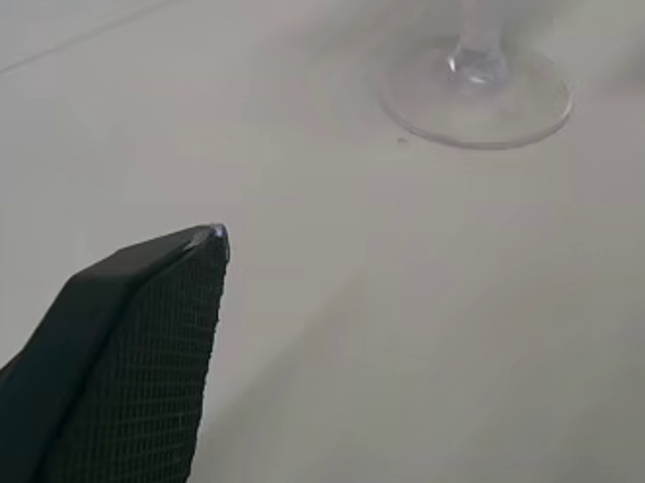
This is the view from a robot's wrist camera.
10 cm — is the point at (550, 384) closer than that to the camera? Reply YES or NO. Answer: NO.
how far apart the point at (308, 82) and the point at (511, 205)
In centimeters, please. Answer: 8.9 cm.
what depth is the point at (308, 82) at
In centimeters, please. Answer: 26.9 cm.
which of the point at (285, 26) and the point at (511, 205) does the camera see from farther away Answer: The point at (285, 26).
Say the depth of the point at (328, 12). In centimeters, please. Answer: 30.5 cm.
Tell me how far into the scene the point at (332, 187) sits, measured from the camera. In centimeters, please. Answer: 22.9 cm.
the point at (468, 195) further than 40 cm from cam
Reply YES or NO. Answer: NO.
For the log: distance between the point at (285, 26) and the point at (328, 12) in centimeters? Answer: 2.0 cm.
